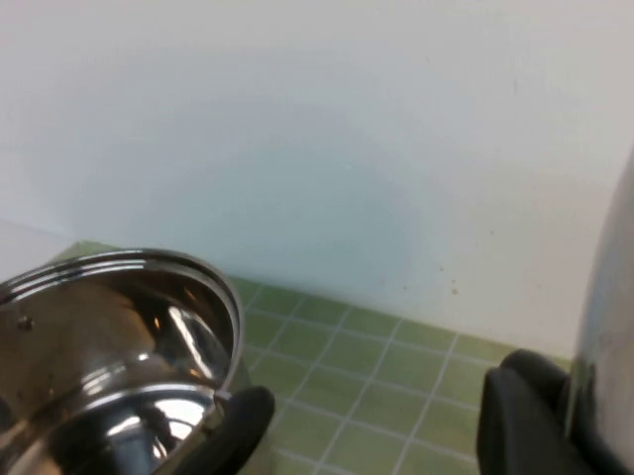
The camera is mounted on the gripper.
Estimate the true distance between point (145, 162) and point (272, 220). [centimeters] Round it. Return JSON. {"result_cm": 13}
Depth to point (393, 187), please. [centimeters] Round it. Return JSON. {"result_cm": 44}
which one closer to camera, point (560, 326) or point (145, 162)? Return JSON. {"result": "point (560, 326)"}
Can you tell how far point (308, 237) is from the camera in centimeters? Round it. Return JSON. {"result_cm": 52}
How far is point (560, 326) to point (141, 88) in centimeters? Round it. Return JSON. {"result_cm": 38}
